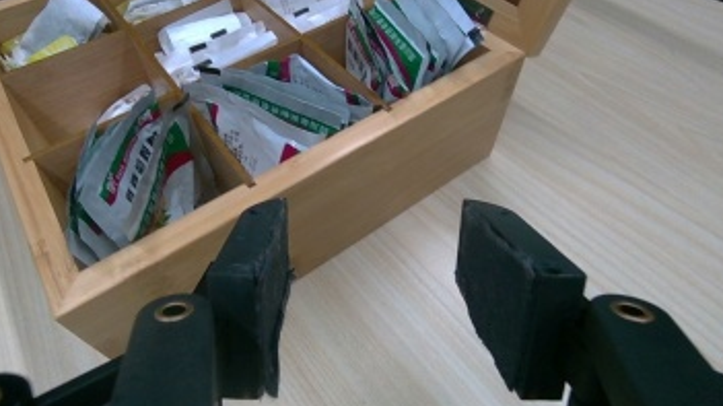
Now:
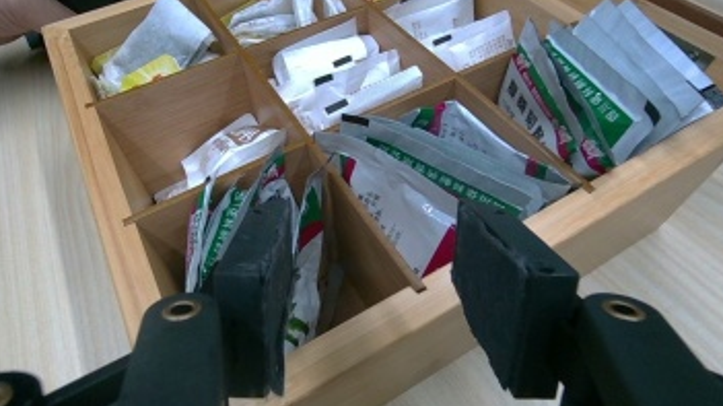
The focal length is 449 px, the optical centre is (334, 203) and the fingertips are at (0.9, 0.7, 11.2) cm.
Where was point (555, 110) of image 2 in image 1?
[369, 55]
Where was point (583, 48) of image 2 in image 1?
[397, 9]
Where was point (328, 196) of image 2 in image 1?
[196, 133]
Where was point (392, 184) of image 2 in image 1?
[245, 120]
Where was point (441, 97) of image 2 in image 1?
[287, 53]
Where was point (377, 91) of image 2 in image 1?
[238, 52]
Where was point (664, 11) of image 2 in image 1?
out of view
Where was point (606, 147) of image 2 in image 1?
[406, 79]
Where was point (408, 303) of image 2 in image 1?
[242, 194]
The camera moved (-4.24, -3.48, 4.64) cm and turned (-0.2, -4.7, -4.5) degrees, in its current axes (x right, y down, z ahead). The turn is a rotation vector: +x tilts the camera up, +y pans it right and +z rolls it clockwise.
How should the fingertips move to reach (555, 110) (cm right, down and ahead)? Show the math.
Same point in image 1: (369, 55)
Lens distortion: small
Corrected for the turn = (369, 55) rotated by (0.2, 4.7, 4.5) degrees = (418, 56)
Shift in x = 418 − 555 = -137 px
Pixels from centre = 418 − 334 = 84 px
Depth = (focal length × move right − pixels from centre × move ahead) ÷ shift = (449 × (-4.24) − 84 × 4.64) ÷ (-137) = (-1903.76 − 389.76) ÷ (-137) = -2293.52 ÷ (-137) = 16.7 cm
Right of the camera = (x − centre x) × depth ÷ focal length = (555 − 334) × 16.7 ÷ 449 = 8.2 cm
Down from the camera = (y − centre y) × depth ÷ focal length = (110 − 203) × 16.7 ÷ 449 = -3.5 cm
From the fingertips = (right, down, depth) − fingertips = (8.2, -3.5, 16.7) − (0.9, 0.7, 11.2) = (7.3, -4.2, 5.5) cm
Between the fingers? no
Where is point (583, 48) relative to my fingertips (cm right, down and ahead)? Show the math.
Same point in image 1: (397, 9)
Lens distortion: small
Corrected for the turn = (397, 9) rotated by (0.2, 4.7, 4.5) degrees = (451, 11)
Shift in x = 451 − 583 = -132 px
Pixels from centre = 451 − 334 = 117 px
Depth = (focal length × move right − pixels from centre × move ahead) ÷ shift = (449 × (-4.24) − 117 × 4.64) ÷ (-132) = (-1903.76 − 542.88) ÷ (-132) = -2446.64 ÷ (-132) = 18.5 cm
Right of the camera ≈ 10.4 cm
Down from the camera ≈ -6.5 cm
From the fingertips = (right, down, depth) − fingertips = (10.4, -6.5, 18.5) − (0.9, 0.7, 11.2) = (9.5, -7.2, 7.3) cm
Between the fingers? no
